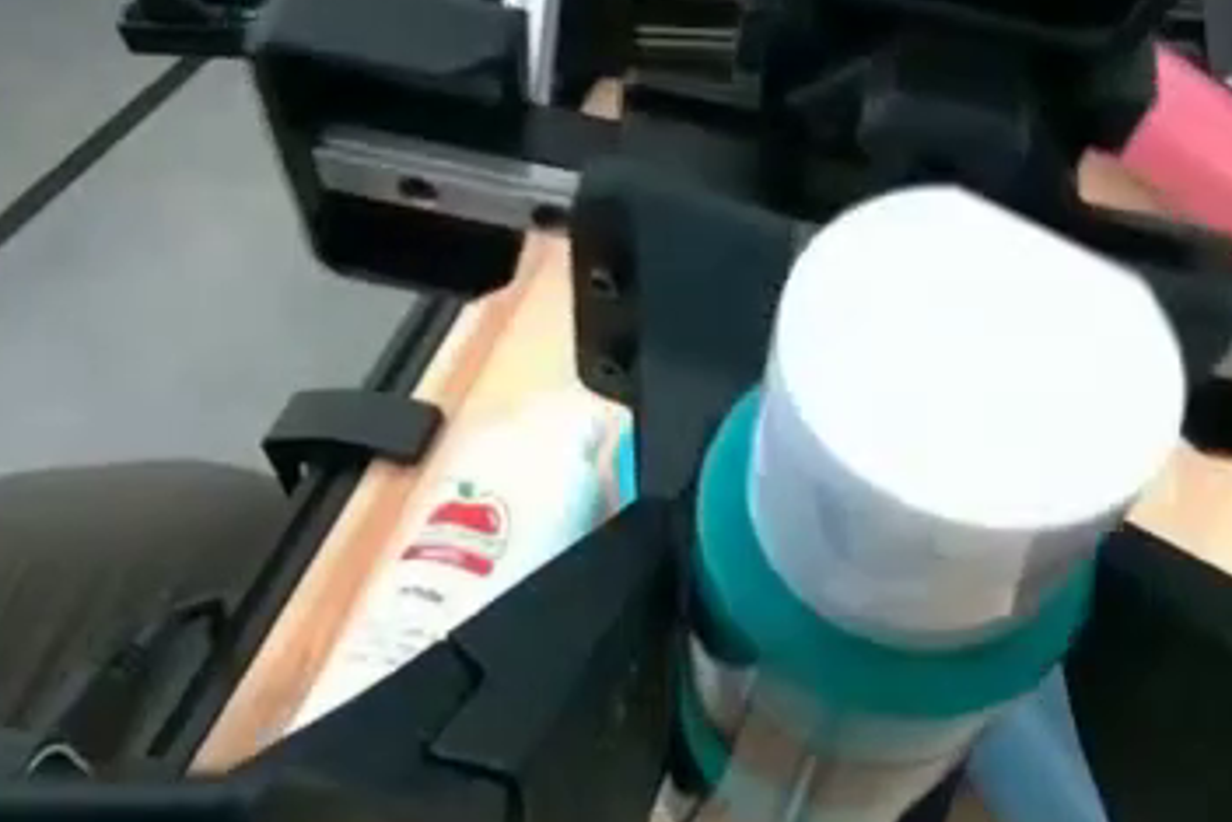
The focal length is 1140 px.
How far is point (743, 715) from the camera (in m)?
0.098
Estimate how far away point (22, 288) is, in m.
1.908
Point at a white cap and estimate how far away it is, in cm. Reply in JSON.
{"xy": [974, 404], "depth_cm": 7.1}
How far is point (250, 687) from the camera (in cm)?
33.9
